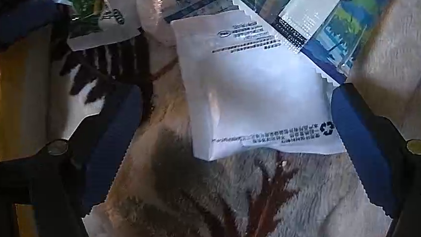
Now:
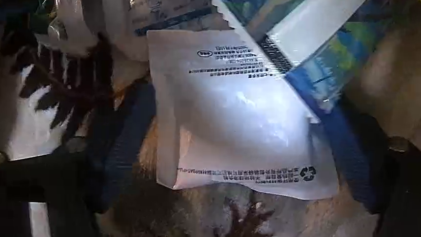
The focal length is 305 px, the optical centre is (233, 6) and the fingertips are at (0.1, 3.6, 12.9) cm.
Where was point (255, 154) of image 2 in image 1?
[278, 115]
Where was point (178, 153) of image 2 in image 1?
[210, 126]
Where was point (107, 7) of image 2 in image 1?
[140, 5]
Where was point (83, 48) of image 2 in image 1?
[121, 41]
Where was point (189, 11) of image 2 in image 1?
out of view
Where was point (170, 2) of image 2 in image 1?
out of view
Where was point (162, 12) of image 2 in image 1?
out of view
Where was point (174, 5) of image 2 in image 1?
out of view
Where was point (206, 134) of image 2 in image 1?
[232, 105]
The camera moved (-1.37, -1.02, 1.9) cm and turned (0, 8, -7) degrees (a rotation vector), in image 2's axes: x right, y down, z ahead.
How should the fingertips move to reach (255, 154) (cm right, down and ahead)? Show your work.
Same point in image 1: (278, 115)
Lens distortion: too large to triangulate
Depth ≈ 11.1 cm
Right of the camera ≈ 0.9 cm
Down from the camera ≈ 5.9 cm
Offset = (right, down, depth) - fingertips = (0.9, 5.9, 11.1) - (0.1, 3.6, 12.9) = (0.8, 2.3, -1.8) cm
Between the fingers? maybe
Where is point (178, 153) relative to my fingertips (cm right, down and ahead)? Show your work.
Same point in image 1: (210, 126)
Lens distortion: too large to triangulate
Depth ≈ 11.9 cm
Right of the camera ≈ -2.4 cm
Down from the camera ≈ 6.3 cm
Offset = (right, down, depth) - fingertips = (-2.4, 6.3, 11.9) - (0.1, 3.6, 12.9) = (-2.5, 2.7, -1.0) cm
Between the fingers? no
